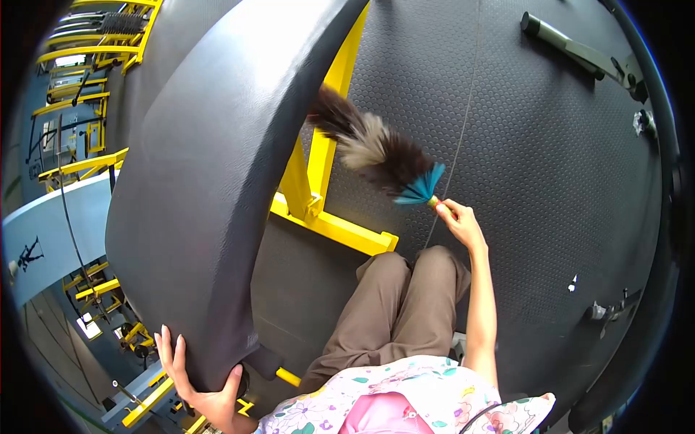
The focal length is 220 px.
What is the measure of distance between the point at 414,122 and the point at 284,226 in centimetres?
60.2

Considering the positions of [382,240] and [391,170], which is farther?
[382,240]

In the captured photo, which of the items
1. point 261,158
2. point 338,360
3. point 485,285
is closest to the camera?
point 261,158

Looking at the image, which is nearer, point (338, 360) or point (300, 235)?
point (338, 360)

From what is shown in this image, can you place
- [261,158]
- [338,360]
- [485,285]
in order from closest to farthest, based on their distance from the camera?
[261,158] → [485,285] → [338,360]

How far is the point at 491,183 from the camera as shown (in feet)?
2.009

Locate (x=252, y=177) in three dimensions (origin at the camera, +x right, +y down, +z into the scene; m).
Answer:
(-0.081, -0.029, 0.181)

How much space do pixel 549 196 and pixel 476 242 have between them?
53.3 cm

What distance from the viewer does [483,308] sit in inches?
12.71

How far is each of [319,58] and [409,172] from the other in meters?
0.239

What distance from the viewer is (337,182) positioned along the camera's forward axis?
2.650ft

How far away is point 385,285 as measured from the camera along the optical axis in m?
0.462

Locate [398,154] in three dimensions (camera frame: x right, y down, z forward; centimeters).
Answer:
(9.1, -9.9, 37.5)

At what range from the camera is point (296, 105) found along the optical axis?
8.00 inches

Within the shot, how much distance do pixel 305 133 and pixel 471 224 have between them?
64.5 centimetres

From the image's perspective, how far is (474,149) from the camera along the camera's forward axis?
0.608 meters

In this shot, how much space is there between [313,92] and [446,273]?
0.394m

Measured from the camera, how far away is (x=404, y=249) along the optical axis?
0.788 m

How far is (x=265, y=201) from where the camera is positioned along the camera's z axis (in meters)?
0.205

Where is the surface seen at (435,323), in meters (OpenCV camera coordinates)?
(0.173, 0.219, 0.369)

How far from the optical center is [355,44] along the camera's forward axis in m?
0.517

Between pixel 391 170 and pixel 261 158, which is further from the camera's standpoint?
pixel 391 170

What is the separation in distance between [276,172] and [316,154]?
0.491 meters
